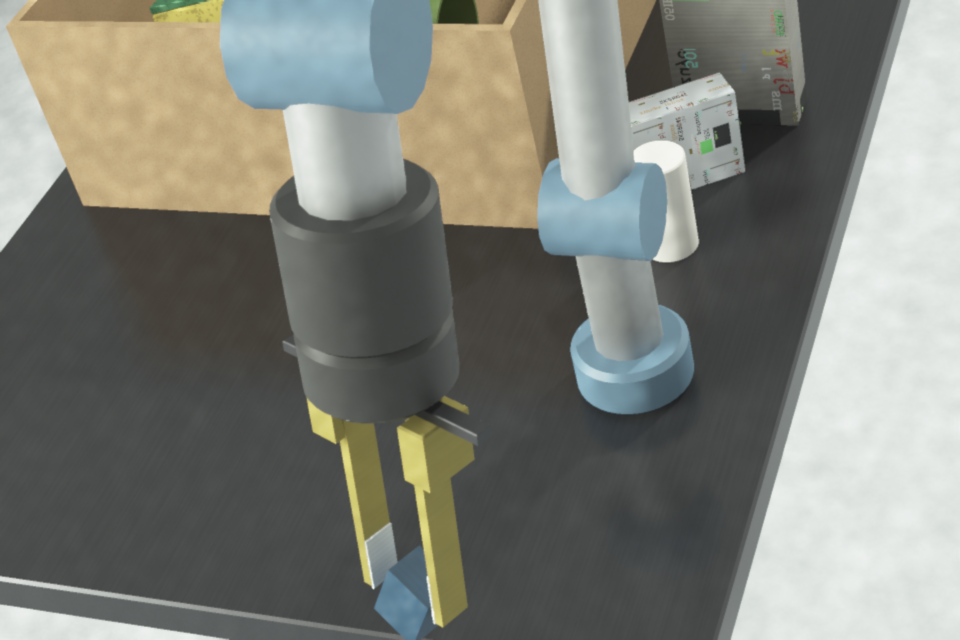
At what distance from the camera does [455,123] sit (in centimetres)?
126.1

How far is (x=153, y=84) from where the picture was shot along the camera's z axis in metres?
1.328

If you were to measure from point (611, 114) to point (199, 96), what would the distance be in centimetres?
41.2

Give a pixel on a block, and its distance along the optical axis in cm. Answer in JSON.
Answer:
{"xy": [407, 597], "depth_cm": 84.2}

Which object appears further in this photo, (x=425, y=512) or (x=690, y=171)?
(x=690, y=171)

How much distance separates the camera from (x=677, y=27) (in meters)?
1.307

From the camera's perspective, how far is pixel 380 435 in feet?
3.852

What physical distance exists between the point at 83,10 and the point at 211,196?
7.19 inches

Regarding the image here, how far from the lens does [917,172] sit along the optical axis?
2586 mm

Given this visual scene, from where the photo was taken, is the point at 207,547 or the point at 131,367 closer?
the point at 207,547

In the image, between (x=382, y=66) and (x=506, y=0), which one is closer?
(x=382, y=66)

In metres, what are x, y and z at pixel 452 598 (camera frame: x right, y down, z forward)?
(-0.013, 0.129, 0.835)

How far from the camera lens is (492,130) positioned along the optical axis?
49.39 inches

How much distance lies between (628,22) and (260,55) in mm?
798

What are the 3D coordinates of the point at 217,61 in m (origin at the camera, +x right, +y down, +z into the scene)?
(-0.189, -0.186, 1.292)

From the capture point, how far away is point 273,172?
1.351m

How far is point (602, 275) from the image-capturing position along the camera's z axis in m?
1.084

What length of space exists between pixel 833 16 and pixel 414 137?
37.8 centimetres
